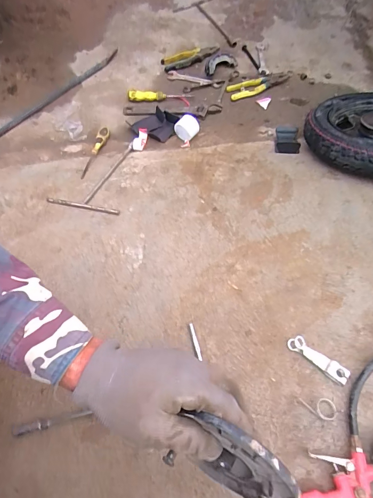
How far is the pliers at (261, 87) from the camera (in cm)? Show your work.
Opposite edges: (226, 92), (290, 75)
Real size parallel to the image plane ≈ 19.9 cm
Size in the image = √((290 - 226)² + (92 - 75)²) = 66 px
Focal length ≈ 330 px
Depth = focal length × real size / size in the image = 330 × 19.9 / 66 = 99.5 cm
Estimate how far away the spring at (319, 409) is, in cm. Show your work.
Opposite edges: (300, 398), (332, 421)
Real size parallel to the image plane ≈ 5.6 cm
Size in the image = √((332 - 300)² + (421 - 398)²) = 39 px
Depth = focal length × real size / size in the image = 330 × 5.6 / 39 = 47.4 cm
